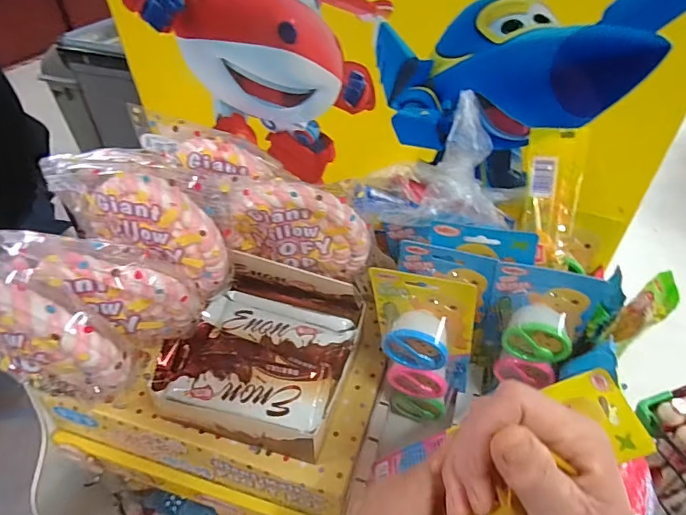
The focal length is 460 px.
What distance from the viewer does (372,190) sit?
0.416 m

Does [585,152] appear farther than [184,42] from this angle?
No

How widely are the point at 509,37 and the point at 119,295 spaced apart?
0.323 metres

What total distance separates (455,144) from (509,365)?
0.637ft

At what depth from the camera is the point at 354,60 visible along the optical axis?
0.367m

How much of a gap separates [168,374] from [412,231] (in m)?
0.239

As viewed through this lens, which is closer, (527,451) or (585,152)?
(527,451)

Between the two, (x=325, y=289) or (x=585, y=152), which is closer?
(x=585, y=152)

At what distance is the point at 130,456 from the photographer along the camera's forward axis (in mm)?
433

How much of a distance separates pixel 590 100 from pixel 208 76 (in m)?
0.317

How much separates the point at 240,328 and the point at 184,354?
0.177ft

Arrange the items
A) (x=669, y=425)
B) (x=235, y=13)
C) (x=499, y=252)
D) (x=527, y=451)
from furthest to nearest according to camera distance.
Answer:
(x=669, y=425) > (x=235, y=13) > (x=499, y=252) > (x=527, y=451)

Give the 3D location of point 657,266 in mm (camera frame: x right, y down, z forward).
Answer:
(1203, 35, 1719)

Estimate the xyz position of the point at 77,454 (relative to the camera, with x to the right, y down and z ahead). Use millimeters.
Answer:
(-246, 183, 442)

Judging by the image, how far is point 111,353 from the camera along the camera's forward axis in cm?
30.4

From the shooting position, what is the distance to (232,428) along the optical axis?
37.3 centimetres

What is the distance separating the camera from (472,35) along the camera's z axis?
1.063ft

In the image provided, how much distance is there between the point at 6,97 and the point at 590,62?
1.088 m

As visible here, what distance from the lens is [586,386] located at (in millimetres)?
326

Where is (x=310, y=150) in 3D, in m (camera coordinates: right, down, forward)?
(-0.030, -0.101, 0.439)

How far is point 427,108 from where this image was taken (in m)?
0.370

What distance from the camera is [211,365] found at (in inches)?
14.74

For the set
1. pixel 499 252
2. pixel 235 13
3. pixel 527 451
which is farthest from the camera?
pixel 235 13
